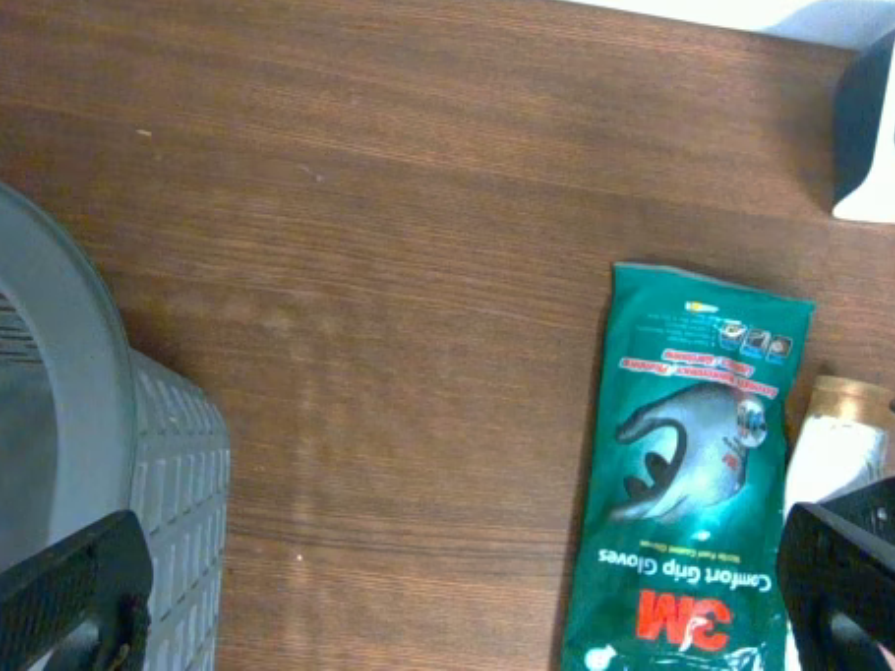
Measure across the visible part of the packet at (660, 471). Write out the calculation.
Actual size: about 12.7 cm
Edges: (593, 466), (783, 482)
Size in the image = sqrt((783 - 593)^2 + (482 - 466)^2) = 191 px
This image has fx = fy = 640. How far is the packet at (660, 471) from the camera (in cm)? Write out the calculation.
Distance from the camera = focal length * actual size / size in the image = 640 * 12.7 / 191 = 42.6 cm
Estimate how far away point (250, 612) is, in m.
0.405
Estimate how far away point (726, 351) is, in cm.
43.3
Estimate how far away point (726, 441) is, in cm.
42.1
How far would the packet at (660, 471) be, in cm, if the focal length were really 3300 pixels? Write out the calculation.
Distance from the camera = focal length * actual size / size in the image = 3300 * 12.7 / 191 = 219.4 cm
